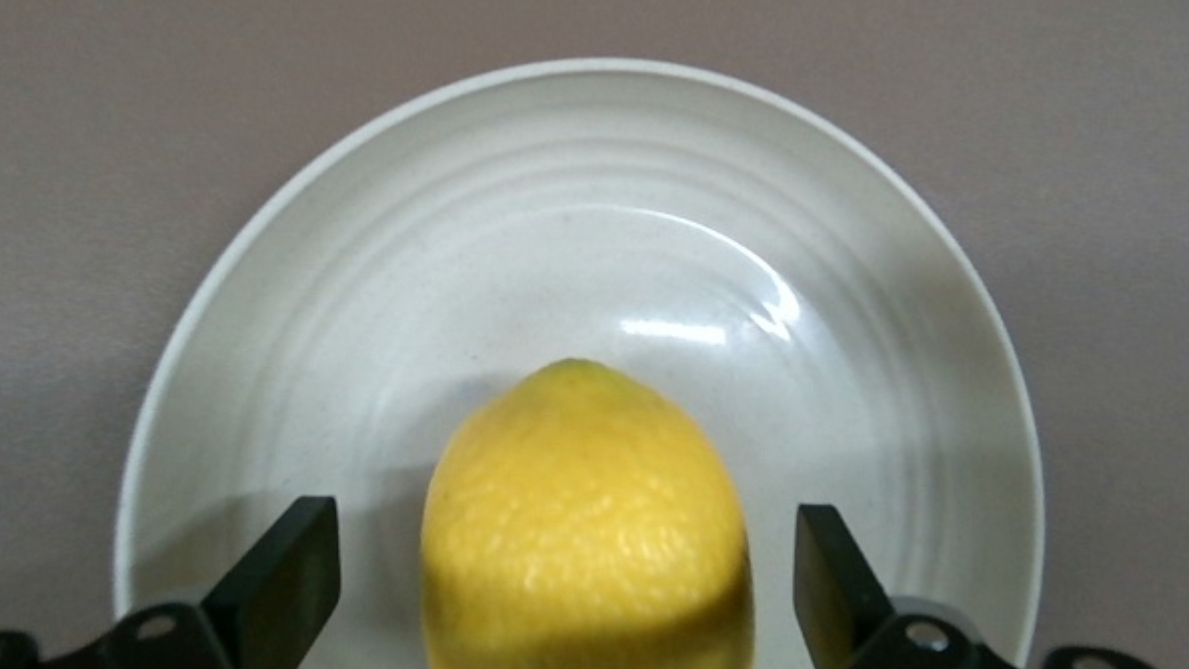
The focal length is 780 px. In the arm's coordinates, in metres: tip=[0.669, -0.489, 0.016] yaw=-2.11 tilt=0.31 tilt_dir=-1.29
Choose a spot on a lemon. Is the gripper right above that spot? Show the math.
Lemon: pixel (585, 539)
Where the gripper would land: (568, 540)
Offset right in the picture ≈ -0.004 m
Offset up in the picture ≈ 0.010 m
Picture right, in the arm's axes = (cos(yaw), sin(yaw)) = (cos(-2.11), sin(-2.11)) = (-0.513, -0.858)
Picture up, in the arm's axes = (-sin(yaw), cos(yaw)) = (0.858, -0.513)
Move = offset right × picture right + offset up × picture up = -0.004 × (-0.513, -0.858) + 0.010 × (0.858, -0.513) = (0.011, -0.002) m
Goal = tip + move = (0.669, -0.489) + (0.011, -0.002) = (0.680, -0.491) m
Distance to move = √(0.011² + (-0.002)²) = 0.011 m
Lined up (within 0.02 m)? 0.011 < 0.02, so yes
